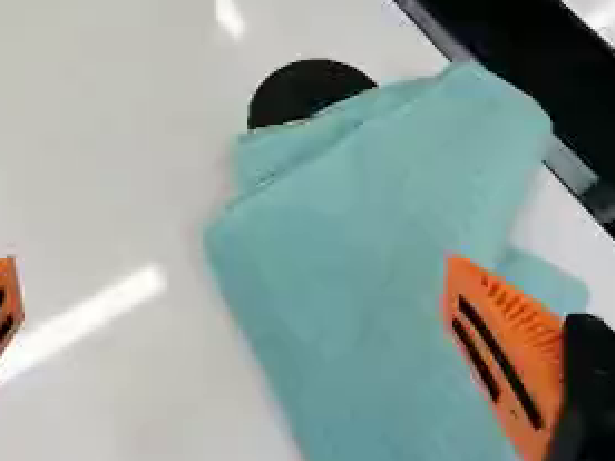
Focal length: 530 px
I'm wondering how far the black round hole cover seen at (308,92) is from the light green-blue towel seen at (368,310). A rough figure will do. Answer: Approximately 14cm
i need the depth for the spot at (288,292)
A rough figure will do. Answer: Approximately 29cm
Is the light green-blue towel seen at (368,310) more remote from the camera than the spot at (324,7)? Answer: Nope
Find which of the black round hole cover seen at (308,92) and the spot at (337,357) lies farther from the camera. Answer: The black round hole cover seen at (308,92)
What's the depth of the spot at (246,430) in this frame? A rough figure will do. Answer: Approximately 28cm
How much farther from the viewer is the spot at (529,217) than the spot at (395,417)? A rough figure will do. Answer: Approximately 5cm
